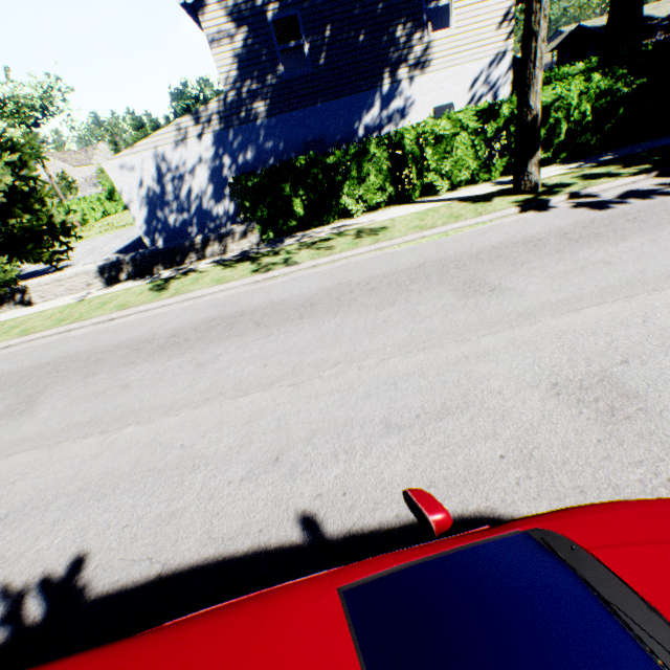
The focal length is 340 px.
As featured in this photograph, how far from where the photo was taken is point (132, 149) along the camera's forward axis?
1207 cm

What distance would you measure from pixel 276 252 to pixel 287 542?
8088 mm

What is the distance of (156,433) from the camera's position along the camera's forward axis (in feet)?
14.3

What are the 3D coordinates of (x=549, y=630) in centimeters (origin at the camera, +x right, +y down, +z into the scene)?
(71, 98, 112)

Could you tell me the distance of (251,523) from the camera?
3.02m

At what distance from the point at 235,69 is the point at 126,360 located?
35.0 feet

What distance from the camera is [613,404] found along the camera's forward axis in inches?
126

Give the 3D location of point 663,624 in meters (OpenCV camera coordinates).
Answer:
(1.16, 1.02, 1.18)

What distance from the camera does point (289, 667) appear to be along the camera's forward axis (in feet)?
3.07

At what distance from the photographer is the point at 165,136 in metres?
12.0

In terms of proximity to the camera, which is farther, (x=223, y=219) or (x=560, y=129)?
(x=223, y=219)

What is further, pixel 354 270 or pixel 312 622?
pixel 354 270

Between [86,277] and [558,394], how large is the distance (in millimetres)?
12814

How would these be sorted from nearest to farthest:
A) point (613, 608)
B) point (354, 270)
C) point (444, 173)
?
point (613, 608)
point (354, 270)
point (444, 173)

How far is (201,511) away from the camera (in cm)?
324

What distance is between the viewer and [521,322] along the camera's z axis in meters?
4.55

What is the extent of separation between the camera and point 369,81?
11844mm

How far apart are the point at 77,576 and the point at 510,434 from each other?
4.13m

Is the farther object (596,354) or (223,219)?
(223,219)

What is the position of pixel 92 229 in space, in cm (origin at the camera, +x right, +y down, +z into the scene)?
(-2023, -878, 2797)

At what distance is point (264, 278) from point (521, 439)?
6699mm

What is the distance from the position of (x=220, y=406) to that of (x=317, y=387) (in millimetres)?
1355

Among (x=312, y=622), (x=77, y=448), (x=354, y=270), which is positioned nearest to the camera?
(x=312, y=622)
